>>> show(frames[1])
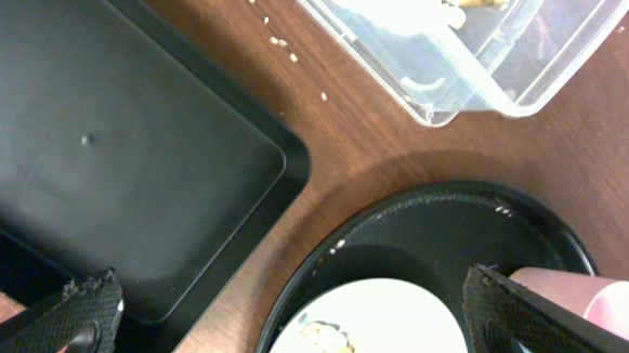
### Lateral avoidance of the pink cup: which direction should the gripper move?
left

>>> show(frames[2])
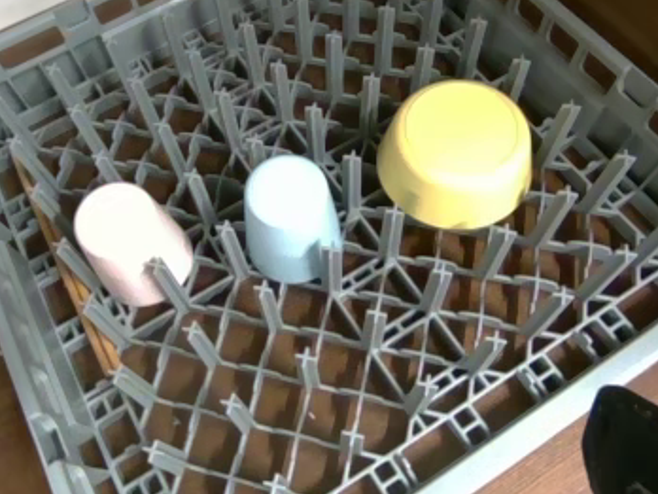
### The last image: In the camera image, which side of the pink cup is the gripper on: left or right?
right

